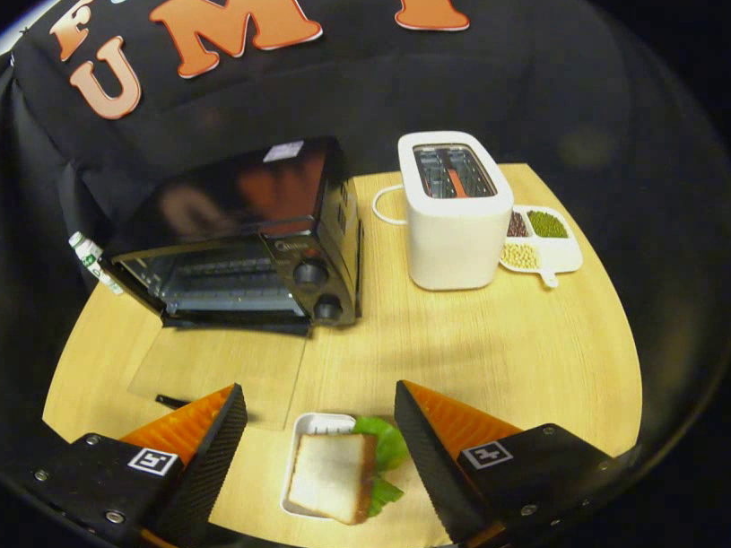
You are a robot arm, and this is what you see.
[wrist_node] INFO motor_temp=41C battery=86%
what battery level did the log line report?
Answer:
The log reported battery at 86%.
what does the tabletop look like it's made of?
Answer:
It looks like light wood or a wood-grain laminate.
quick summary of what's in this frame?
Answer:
A gripper is over a table with a black toaster oven with its door down, a white toaster, a divided dish of beans or grains, and bread with green leaves on a small white tray, against a black cloth backdrop with orange letters.
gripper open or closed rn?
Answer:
open, jaws apart
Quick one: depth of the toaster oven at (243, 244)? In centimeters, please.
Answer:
25.3 centimetres
